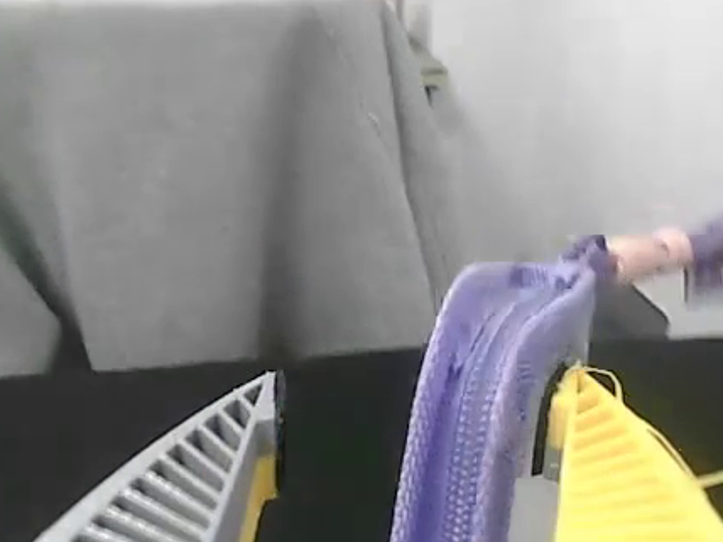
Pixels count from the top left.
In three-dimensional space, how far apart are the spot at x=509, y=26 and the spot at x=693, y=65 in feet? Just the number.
2.1
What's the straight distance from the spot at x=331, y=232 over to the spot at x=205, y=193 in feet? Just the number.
0.3
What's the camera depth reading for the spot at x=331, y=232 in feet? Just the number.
1.9
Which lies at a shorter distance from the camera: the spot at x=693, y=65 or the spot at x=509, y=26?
spot at x=693, y=65
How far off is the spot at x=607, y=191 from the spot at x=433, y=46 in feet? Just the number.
2.0
